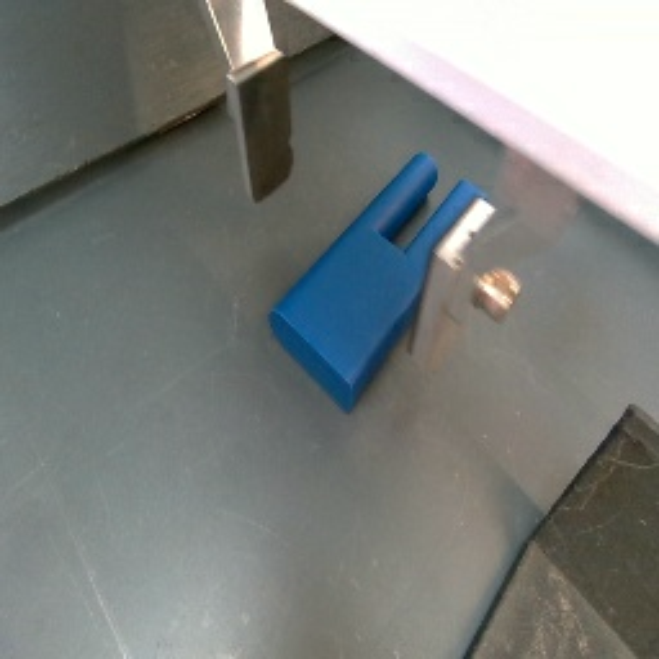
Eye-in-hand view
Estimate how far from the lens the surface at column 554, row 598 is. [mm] 113 millimetres.
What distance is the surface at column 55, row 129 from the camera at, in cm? 17.4 centimetres.
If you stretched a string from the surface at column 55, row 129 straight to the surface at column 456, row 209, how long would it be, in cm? 17.7 centimetres.
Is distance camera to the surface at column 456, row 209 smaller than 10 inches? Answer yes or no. Yes.
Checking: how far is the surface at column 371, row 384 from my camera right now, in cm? 14.9 centimetres.
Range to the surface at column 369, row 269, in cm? 15.5 centimetres.
